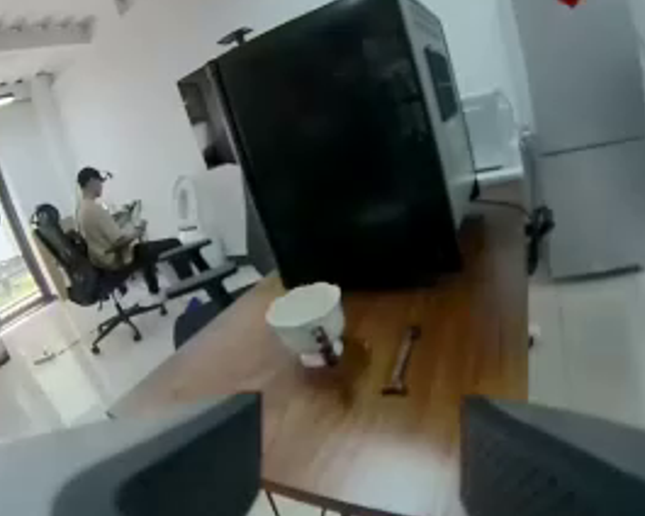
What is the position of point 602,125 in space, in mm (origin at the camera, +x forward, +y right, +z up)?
(1249, 1200, 555)

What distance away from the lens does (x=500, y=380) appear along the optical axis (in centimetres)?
36.4

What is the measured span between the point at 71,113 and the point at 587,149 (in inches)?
199.48

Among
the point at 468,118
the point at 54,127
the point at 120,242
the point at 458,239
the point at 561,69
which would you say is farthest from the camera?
the point at 54,127

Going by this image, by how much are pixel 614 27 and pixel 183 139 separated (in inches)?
126.04

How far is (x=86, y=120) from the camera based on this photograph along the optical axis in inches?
146.26

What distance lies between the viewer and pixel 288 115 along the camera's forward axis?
0.58m

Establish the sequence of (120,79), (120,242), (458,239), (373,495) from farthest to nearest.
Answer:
(120,79)
(120,242)
(458,239)
(373,495)

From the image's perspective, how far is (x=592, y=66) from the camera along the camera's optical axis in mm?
1159

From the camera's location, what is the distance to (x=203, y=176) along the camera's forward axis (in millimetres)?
3156

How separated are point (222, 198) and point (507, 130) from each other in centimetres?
255.9

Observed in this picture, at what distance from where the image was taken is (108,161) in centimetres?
376.6

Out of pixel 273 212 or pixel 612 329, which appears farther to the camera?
pixel 612 329

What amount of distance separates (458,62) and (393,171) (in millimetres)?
1753

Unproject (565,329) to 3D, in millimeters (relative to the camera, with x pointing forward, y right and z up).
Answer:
(1329, 1003, -318)

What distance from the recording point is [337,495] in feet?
1.01

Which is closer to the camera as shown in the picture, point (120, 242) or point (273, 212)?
point (273, 212)

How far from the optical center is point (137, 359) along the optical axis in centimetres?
242.9

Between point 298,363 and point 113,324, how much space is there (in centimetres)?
282.4

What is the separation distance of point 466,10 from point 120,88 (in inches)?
128.99

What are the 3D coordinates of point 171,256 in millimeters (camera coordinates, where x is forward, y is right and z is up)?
(1573, -668, -1)

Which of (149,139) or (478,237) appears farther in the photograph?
(149,139)

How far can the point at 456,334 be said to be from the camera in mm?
468
